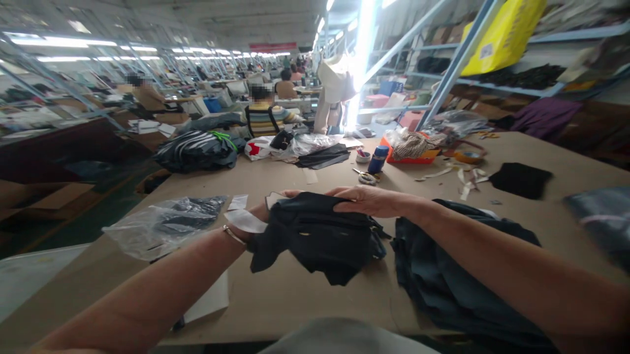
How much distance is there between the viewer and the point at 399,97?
1.726 metres

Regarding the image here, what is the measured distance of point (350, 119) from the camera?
1.153 m

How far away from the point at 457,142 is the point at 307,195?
4.856 feet

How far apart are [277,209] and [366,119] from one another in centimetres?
176.2

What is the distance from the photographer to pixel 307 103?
1754 millimetres

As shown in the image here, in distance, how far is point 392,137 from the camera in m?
0.915

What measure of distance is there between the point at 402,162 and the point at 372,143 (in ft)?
1.196

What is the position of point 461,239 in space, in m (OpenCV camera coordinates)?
(0.177, 0.099, 0.189)

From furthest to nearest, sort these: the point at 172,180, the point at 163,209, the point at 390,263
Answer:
the point at 172,180, the point at 163,209, the point at 390,263

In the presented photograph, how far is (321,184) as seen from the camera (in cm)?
79.3

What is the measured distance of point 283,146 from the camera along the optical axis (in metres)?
1.007

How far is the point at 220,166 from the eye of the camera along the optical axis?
951mm

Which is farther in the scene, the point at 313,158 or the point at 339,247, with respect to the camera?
the point at 313,158

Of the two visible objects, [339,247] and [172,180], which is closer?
[339,247]

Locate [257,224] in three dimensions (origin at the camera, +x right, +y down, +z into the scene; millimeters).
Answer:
(-71, 74, 187)

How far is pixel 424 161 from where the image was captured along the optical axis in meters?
0.900

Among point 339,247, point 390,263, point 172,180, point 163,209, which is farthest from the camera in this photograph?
point 172,180

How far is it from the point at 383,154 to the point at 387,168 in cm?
17.4

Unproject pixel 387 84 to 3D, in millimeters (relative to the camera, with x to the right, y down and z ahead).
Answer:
(860, -1548, 1885)

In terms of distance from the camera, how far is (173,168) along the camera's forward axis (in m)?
0.882

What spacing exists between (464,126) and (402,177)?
770 millimetres

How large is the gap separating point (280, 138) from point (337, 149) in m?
0.387
